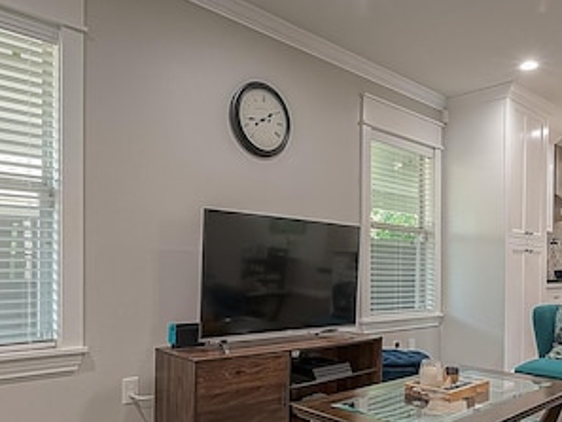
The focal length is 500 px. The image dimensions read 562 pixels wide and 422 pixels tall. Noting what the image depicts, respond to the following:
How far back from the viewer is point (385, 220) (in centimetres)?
412

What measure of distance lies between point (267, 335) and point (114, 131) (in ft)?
4.80

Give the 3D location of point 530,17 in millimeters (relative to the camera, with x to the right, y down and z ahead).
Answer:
(1572, -1180, 3222)

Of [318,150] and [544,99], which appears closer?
[318,150]

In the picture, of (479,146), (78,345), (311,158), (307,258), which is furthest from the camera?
(479,146)

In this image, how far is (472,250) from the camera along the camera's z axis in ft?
14.1

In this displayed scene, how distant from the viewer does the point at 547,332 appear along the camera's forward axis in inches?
131

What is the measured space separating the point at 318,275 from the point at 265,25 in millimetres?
1623

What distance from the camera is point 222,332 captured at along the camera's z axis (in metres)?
2.64

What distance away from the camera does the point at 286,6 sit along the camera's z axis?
327 centimetres

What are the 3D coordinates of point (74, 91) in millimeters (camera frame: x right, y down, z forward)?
(-976, -547, 2572)

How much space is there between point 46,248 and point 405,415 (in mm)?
1821

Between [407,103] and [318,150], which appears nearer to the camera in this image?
[318,150]

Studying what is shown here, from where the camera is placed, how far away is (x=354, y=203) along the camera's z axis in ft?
12.6

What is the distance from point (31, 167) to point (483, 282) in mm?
3474

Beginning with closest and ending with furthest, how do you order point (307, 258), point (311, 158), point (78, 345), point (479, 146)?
point (78, 345)
point (307, 258)
point (311, 158)
point (479, 146)

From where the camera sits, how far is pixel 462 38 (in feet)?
11.6

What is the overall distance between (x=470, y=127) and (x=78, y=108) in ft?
10.8

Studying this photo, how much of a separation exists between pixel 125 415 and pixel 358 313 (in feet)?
6.11

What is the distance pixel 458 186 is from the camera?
4490 millimetres

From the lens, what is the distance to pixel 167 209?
2.81 meters

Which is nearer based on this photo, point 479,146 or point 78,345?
point 78,345

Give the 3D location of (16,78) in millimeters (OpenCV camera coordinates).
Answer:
(-1205, -584, 2492)
